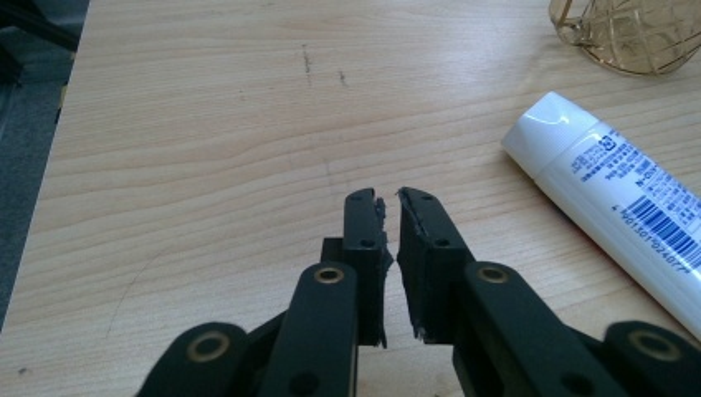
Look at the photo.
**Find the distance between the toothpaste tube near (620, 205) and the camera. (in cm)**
Approximately 14.8 centimeters.

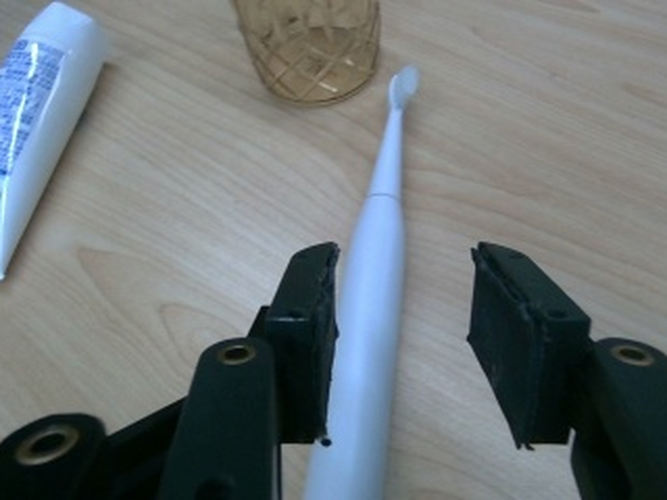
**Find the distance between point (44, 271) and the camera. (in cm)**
Approximately 21.9 centimeters.

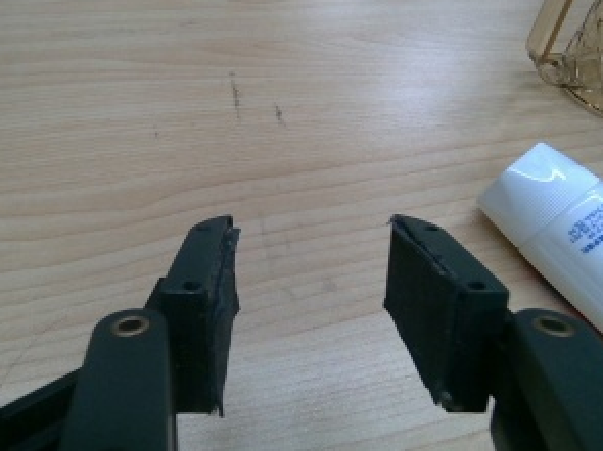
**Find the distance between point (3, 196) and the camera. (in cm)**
Approximately 18.6 centimeters.

